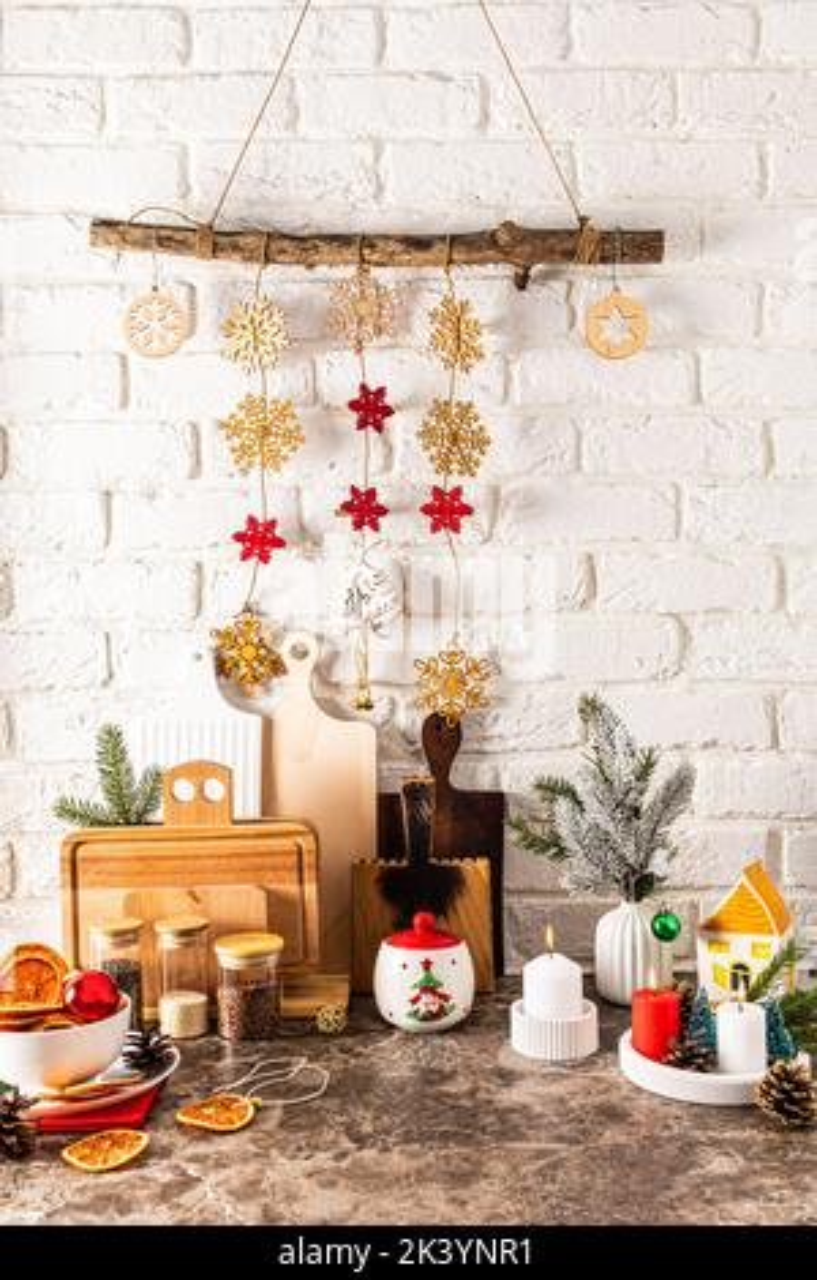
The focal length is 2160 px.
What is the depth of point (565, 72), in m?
2.327
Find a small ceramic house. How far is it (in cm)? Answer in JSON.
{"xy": [742, 935], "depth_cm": 216.3}
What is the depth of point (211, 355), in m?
2.348
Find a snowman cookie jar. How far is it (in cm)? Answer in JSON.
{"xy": [423, 979], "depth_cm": 214.6}
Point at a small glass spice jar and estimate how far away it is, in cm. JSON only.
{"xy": [181, 976], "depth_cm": 218.8}
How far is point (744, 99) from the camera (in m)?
2.332
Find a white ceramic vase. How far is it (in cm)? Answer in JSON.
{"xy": [630, 954], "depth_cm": 222.1}
